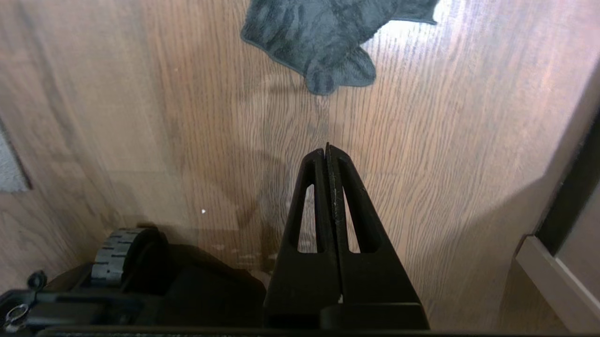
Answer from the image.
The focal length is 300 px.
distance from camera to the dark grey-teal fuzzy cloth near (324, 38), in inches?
14.2 inches
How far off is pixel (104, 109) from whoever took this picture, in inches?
18.1 inches
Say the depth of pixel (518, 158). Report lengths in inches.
18.4 inches
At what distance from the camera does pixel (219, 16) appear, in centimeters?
38.8 centimeters
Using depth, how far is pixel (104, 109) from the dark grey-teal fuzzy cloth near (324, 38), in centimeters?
34.9 centimeters
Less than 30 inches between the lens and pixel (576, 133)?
yes
